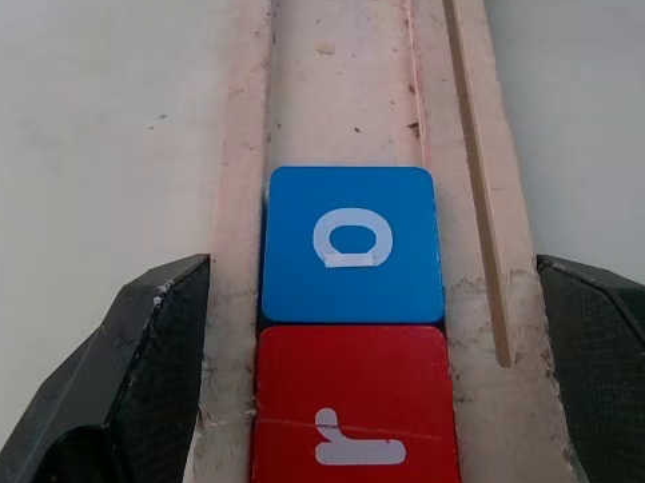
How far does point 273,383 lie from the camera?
8.3 centimetres

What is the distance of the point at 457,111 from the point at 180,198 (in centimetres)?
6.1

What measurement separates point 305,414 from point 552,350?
4.5 cm

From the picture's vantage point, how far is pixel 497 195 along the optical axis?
10.4cm

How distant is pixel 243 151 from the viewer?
0.11 metres

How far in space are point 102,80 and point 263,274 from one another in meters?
0.07

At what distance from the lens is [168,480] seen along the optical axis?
0.247 feet

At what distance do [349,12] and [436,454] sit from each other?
10.1 cm

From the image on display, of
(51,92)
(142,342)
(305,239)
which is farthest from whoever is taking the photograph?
(51,92)

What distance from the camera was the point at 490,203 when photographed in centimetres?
10.2

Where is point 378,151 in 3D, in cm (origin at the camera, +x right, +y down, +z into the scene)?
(1.2, -1.9, 11.1)

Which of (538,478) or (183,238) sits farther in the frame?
(183,238)

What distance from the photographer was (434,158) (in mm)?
108

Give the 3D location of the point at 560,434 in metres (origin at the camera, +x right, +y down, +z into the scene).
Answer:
(0.038, 0.031, 0.085)

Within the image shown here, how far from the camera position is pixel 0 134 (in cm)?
11.4

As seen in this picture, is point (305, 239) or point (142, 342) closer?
point (142, 342)

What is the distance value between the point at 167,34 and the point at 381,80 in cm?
5.2

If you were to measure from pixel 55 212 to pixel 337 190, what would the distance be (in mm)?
57

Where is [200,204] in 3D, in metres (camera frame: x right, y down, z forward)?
(-0.024, -0.007, 0.106)

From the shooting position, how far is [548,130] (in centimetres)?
11.4

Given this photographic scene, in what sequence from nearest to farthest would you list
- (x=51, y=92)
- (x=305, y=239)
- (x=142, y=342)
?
(x=142, y=342)
(x=305, y=239)
(x=51, y=92)

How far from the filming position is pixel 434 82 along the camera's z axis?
117 millimetres
